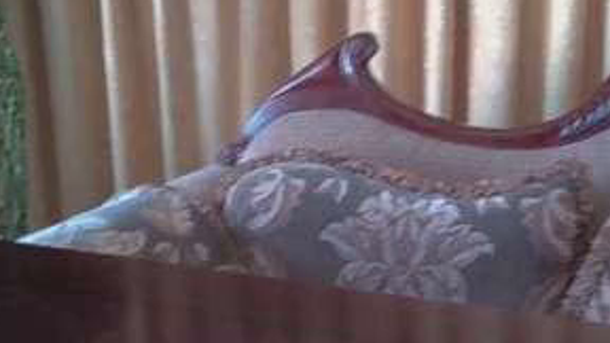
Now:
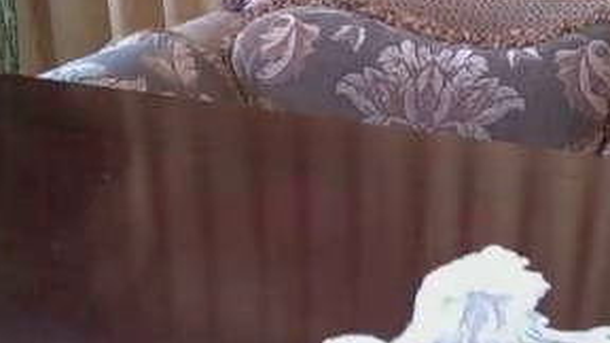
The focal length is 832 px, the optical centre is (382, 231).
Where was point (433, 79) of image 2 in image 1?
[409, 226]
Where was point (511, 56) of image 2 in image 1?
[481, 204]
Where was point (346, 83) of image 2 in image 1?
[329, 231]
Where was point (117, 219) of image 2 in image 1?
out of view
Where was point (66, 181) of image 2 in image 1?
[74, 338]
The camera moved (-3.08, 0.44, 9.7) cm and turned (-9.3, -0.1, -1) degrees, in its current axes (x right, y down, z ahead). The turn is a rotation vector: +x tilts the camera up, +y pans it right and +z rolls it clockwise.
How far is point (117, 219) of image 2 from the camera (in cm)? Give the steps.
Match in image 1: out of view, so can't triangulate
Depth ≈ 35.2 cm
